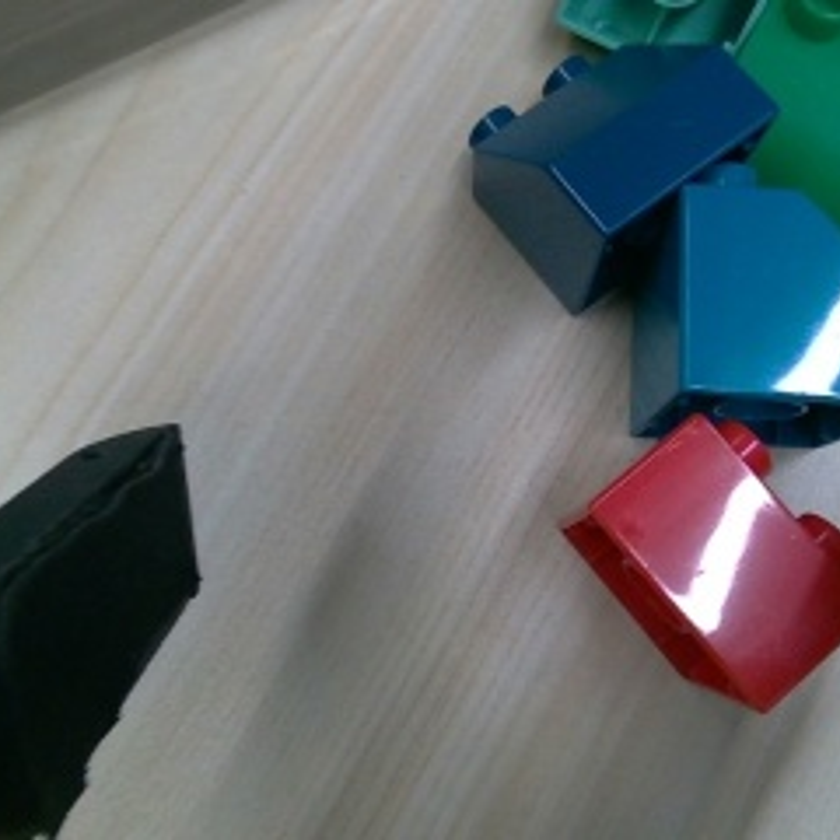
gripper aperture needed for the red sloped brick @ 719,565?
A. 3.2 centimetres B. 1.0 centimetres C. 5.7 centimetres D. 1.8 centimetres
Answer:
A
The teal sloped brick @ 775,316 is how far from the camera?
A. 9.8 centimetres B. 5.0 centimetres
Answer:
A
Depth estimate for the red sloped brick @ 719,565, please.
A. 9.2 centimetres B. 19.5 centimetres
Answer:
A
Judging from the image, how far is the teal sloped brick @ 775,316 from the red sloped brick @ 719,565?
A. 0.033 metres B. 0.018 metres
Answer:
A
